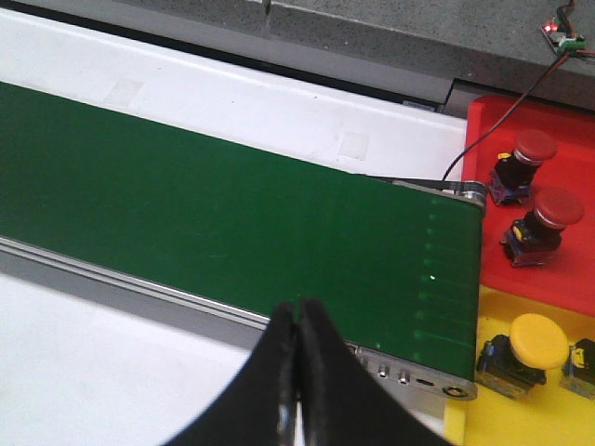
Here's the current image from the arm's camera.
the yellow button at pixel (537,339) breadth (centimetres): 3.6
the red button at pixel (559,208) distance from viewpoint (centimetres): 37.0
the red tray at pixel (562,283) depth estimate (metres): 0.416
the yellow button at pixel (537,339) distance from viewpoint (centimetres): 30.4
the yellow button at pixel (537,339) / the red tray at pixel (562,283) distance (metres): 0.139
